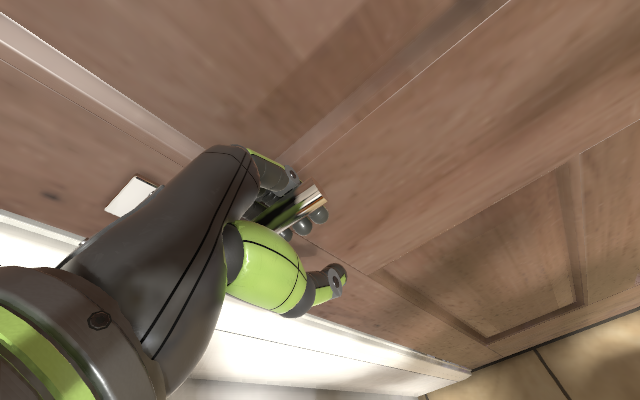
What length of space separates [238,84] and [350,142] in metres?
0.083

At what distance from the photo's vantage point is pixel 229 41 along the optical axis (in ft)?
0.470

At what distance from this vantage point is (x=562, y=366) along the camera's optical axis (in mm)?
754

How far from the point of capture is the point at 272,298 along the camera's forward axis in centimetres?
10.7

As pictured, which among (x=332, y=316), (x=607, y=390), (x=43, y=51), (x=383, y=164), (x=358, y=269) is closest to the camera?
(x=43, y=51)

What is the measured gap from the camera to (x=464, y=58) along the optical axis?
6.68 inches

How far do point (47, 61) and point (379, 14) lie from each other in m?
0.173

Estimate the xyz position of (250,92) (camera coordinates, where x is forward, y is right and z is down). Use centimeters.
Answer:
(16.3, -4.2, -6.4)

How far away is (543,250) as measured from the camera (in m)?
0.389

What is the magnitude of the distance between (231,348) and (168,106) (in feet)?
1.061

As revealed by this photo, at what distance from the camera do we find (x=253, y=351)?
385mm

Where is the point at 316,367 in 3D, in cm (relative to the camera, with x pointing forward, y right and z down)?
(49.1, -0.6, 30.2)

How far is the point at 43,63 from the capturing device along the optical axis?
0.135 metres

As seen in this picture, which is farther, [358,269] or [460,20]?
[358,269]

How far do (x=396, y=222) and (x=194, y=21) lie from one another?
0.223 m

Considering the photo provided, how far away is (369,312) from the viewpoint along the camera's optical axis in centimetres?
40.8

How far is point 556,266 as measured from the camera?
1.460 feet

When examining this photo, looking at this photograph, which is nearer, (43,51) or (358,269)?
(43,51)

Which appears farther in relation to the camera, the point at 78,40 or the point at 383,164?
the point at 383,164

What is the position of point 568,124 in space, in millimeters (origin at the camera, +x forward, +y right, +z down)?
(225, 205, -62)

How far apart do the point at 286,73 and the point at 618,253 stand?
593 mm

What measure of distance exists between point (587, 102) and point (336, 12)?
21.3 cm

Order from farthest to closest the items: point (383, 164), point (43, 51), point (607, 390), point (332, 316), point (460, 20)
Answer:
point (607, 390)
point (332, 316)
point (383, 164)
point (460, 20)
point (43, 51)
